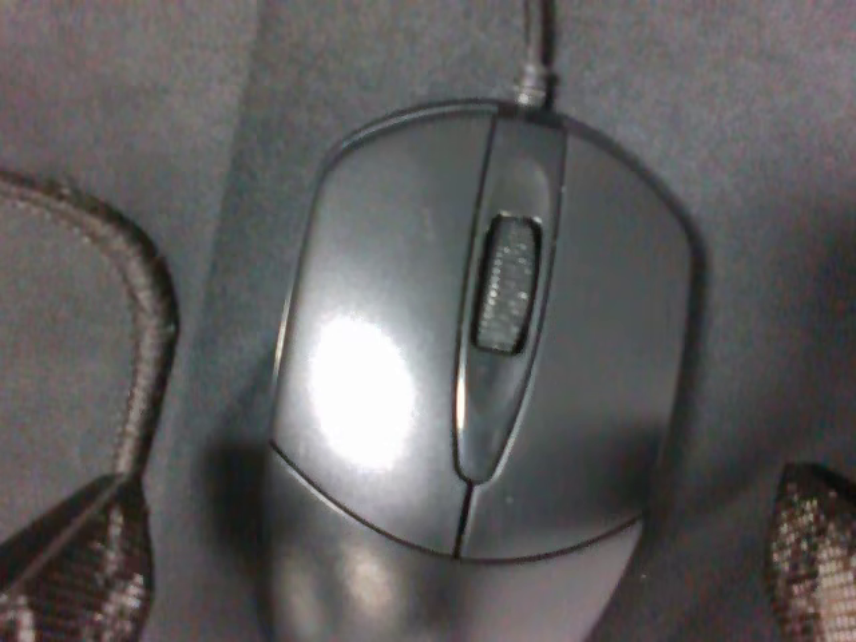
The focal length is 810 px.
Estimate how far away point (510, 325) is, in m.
0.115
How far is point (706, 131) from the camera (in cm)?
13.9
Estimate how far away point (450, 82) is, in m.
0.134
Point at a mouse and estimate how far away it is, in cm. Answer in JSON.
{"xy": [483, 337], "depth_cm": 11.5}
